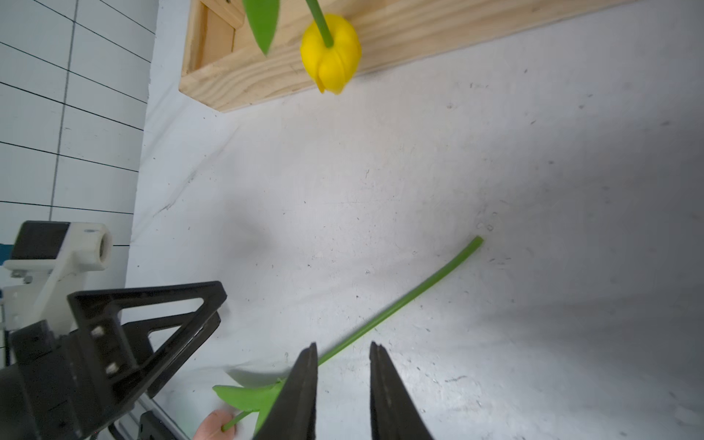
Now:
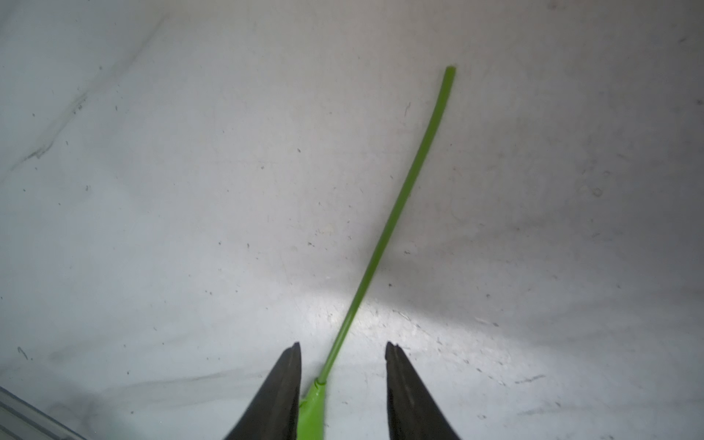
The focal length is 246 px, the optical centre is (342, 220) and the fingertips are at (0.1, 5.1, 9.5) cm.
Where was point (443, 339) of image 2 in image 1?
[392, 341]
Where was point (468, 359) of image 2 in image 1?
[410, 358]
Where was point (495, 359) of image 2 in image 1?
[429, 360]
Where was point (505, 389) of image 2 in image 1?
[438, 387]
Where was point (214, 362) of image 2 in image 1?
[246, 353]
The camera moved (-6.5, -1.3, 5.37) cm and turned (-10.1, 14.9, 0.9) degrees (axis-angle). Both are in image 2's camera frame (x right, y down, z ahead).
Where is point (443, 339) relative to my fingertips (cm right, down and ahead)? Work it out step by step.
Match in image 1: (392, 341)
Lens distortion: small
With the camera's turn undone = (392, 341) rotated by (10.1, -14.9, -0.9) degrees = (327, 289)
Parallax in x = 327 − 443 = -116 px
Pixels from centre = 327 − 342 = -15 px
Depth = (focal length × move right − pixels from centre × move ahead) ÷ parallax = (246 × (-6.5) − (-15) × 5.37) ÷ (-116) = (-1599 − (-80.55)) ÷ (-116) = -1518.45 ÷ (-116) = 13.1 cm
Right of the camera ≈ 5.4 cm
Down from the camera ≈ 5.9 cm
Offset = (right, down, depth) − fingertips = (5.4, 5.9, 13.1) − (0.1, 5.1, 9.5) = (5.3, 0.8, 3.6) cm
Is that point where the fingertips would close? no
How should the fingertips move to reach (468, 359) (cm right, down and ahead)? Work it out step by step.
Match in image 1: (410, 358)
Lens distortion: small
With the camera's turn undone = (410, 358) rotated by (10.1, -14.9, -0.9) degrees = (343, 301)
Parallax in x = 343 − 468 = -125 px
Pixels from centre = 343 − 342 = 1 px
Depth = (focal length × move right − pixels from centre × move ahead) ÷ parallax = (246 × (-6.5) − 1 × 5.37) ÷ (-125) = (-1599 − 5.37) ÷ (-125) = -1604.37 ÷ (-125) = 12.8 cm
Right of the camera ≈ 6.5 cm
Down from the camera ≈ 6.7 cm
Offset = (right, down, depth) − fingertips = (6.5, 6.7, 12.8) − (0.1, 5.1, 9.5) = (6.4, 1.6, 3.3) cm
Is that point where the fingertips would close? no
